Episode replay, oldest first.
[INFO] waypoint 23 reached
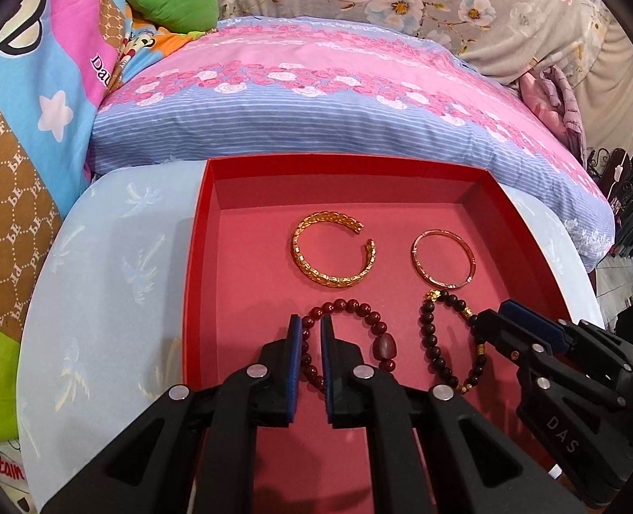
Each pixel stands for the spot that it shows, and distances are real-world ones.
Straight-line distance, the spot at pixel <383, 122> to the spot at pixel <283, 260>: 20 cm.
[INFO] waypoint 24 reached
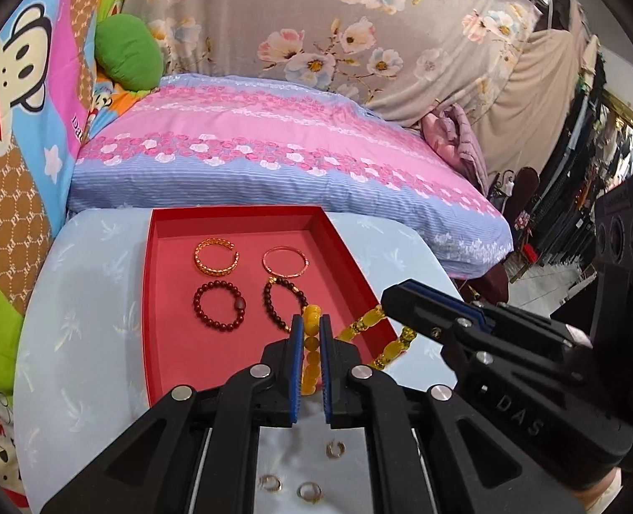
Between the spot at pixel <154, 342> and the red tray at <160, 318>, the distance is 3 cm.
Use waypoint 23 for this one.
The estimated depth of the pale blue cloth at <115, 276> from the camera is 15 cm.
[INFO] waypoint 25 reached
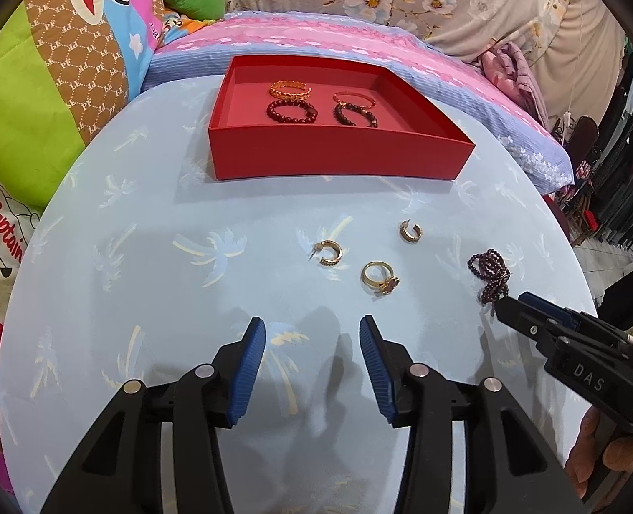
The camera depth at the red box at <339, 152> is 19 cm.
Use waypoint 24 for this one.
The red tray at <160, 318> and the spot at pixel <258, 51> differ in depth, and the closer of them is the red tray at <160, 318>.
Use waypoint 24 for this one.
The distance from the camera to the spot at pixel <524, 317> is 11 cm.
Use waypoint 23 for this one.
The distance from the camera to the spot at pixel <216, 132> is 24 cm.
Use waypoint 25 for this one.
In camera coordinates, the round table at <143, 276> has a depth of 14 cm.
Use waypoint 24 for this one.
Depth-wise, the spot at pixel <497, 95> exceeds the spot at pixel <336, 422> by 82 cm.
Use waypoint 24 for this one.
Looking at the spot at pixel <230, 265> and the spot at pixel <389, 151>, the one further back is the spot at pixel <389, 151>.
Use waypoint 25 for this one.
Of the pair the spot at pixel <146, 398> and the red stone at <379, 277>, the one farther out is the red stone at <379, 277>.
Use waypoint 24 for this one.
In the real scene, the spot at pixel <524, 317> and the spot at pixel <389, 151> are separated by 76 cm, point to point.
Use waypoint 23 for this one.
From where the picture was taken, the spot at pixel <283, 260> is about 17 cm away.
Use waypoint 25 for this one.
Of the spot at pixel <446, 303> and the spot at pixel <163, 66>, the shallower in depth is the spot at pixel <446, 303>.
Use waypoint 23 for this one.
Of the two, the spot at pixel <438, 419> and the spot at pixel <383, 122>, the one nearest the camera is the spot at pixel <438, 419>.
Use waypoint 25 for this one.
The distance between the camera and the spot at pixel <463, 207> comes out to 22 cm.
